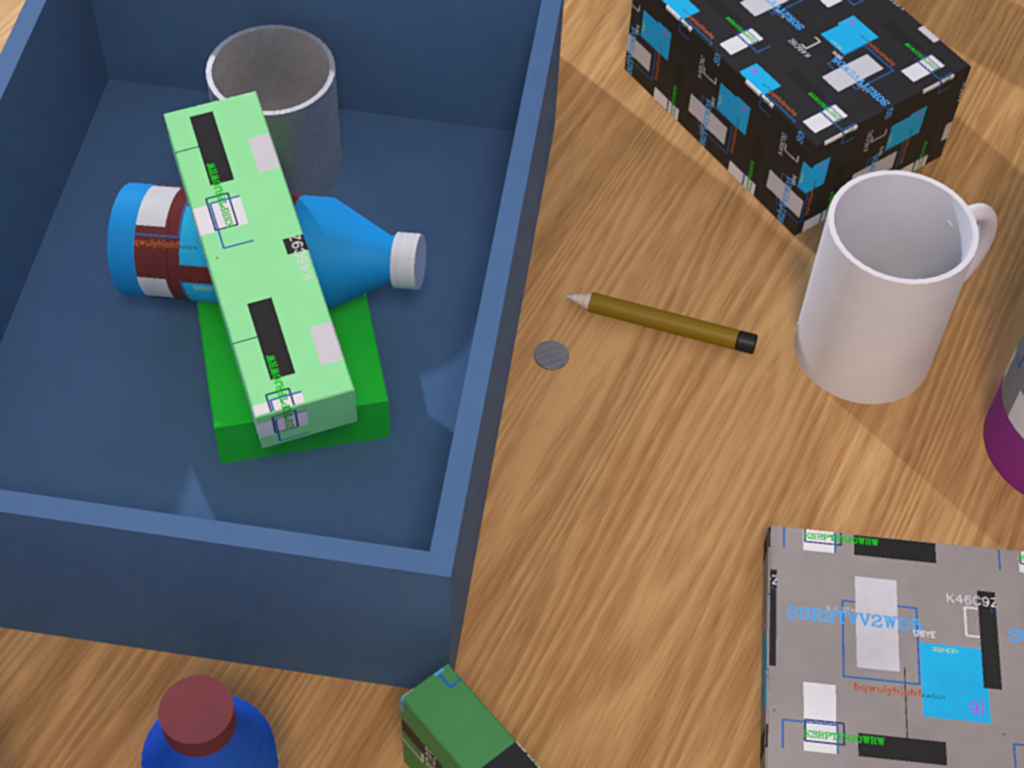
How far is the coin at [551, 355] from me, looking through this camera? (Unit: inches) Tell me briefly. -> 38.2 inches or so.
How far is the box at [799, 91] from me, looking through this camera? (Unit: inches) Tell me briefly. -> 39.1 inches or so.
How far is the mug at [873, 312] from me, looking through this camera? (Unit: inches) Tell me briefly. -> 35.3 inches or so.
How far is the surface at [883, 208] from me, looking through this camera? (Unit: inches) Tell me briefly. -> 37.0 inches or so.
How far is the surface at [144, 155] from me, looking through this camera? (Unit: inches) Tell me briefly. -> 41.3 inches or so.
